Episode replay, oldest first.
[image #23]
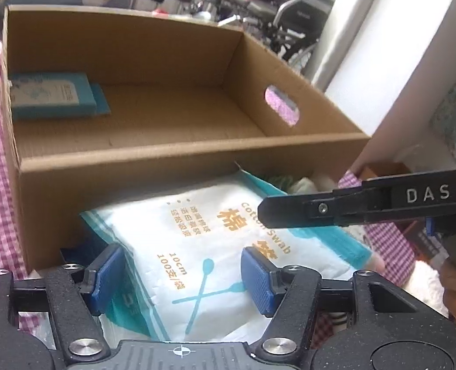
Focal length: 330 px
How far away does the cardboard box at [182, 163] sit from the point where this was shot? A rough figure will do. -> 197 mm.
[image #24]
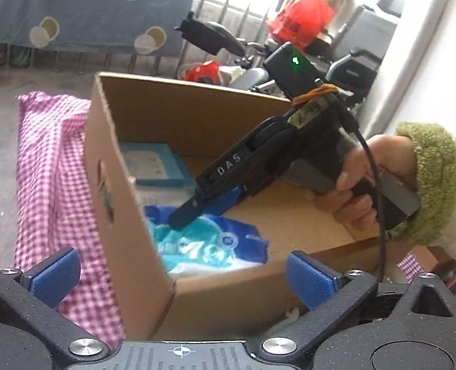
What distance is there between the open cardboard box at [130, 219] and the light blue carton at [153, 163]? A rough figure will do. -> 183 mm
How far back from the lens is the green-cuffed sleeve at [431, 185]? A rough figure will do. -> About 261 mm.
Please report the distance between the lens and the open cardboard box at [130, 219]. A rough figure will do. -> Roughly 210 mm.
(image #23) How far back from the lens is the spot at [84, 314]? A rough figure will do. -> 71 mm from the camera.
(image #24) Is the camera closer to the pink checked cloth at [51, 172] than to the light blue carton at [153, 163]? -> yes
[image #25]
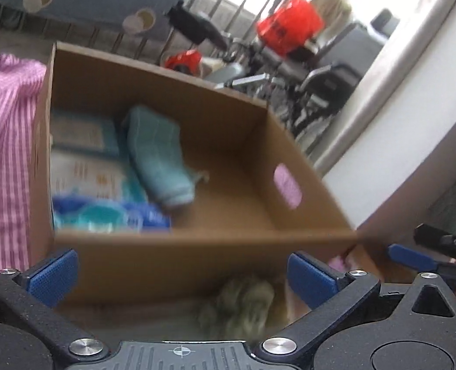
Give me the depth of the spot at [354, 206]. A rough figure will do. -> It's about 1137 mm away.
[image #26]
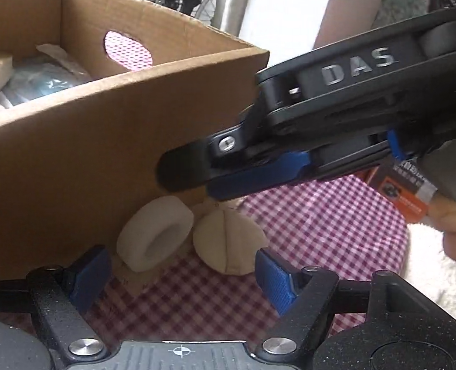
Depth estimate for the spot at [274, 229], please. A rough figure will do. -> It's about 240 mm away.
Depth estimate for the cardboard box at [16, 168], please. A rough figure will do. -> Roughly 91 mm from the viewpoint.
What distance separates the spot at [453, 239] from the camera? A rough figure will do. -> The depth is 114 mm.
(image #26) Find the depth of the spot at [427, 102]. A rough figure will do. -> Roughly 86 mm.
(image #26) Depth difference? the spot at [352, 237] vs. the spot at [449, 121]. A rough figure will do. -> by 162 mm
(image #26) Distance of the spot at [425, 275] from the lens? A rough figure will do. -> 251 mm, roughly.
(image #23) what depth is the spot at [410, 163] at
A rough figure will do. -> I'd say 1335 mm.
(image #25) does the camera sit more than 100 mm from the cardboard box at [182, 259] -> yes
